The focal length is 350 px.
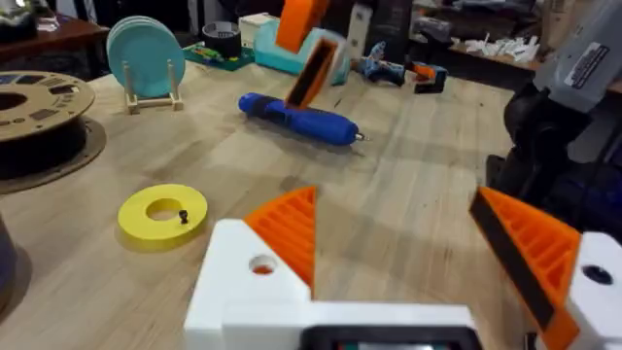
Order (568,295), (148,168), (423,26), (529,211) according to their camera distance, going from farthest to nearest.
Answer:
(423,26), (148,168), (529,211), (568,295)

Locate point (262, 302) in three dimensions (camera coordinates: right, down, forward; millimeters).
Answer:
(-15, 40, 113)

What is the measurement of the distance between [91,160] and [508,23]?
70.12 inches

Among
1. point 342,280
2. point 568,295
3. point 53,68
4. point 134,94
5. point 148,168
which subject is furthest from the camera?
point 53,68

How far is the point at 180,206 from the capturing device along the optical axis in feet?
1.293

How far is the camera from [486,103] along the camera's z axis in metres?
0.783

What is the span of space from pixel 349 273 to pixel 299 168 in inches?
7.31

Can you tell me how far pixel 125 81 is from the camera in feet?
1.837

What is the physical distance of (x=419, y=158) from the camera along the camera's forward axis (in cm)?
55.5

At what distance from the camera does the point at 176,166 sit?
47.0cm

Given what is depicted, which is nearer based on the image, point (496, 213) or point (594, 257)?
point (594, 257)

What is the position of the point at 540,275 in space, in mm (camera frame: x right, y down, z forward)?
(113, 47, 172)

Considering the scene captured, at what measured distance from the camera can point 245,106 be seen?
1.942 feet

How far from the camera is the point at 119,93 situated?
62.4cm

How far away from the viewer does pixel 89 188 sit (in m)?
0.418

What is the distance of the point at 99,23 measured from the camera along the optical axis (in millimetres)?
2428

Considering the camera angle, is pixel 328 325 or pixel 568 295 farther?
pixel 568 295

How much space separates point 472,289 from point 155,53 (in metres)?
0.574

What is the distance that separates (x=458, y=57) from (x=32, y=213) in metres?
1.838

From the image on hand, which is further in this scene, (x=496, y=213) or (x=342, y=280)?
(x=342, y=280)

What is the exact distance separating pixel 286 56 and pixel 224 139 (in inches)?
12.92

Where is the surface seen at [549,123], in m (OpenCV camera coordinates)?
(0.270, -0.061, 0.395)

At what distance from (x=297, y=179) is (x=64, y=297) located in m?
0.280
